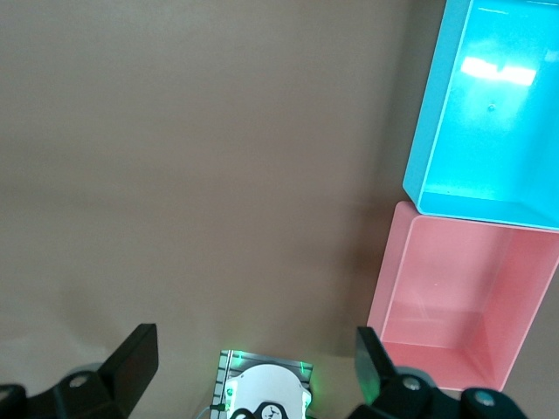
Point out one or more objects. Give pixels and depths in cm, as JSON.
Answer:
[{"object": "blue bin", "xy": [428, 131], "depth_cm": 48.9}]

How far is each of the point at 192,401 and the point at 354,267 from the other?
481mm

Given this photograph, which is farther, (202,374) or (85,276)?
(202,374)

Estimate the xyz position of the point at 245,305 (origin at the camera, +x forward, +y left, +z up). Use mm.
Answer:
(666, 70, -188)

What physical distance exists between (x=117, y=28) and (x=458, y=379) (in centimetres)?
83.2

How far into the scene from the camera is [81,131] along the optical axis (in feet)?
1.83

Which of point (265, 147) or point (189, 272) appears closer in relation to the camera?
point (265, 147)

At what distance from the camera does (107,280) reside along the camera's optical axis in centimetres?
65.1

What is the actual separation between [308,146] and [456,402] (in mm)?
489

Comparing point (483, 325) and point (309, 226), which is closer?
point (309, 226)

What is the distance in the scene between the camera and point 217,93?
53.6 cm

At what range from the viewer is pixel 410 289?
64.7 centimetres

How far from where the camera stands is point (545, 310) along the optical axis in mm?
659

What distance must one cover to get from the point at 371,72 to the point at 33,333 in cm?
82.5

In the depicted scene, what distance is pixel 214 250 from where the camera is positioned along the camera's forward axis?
627 millimetres

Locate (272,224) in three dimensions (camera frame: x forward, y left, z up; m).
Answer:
(0.608, 0.016, -0.025)

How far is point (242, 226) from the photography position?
611mm

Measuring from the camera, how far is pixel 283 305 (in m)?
0.67
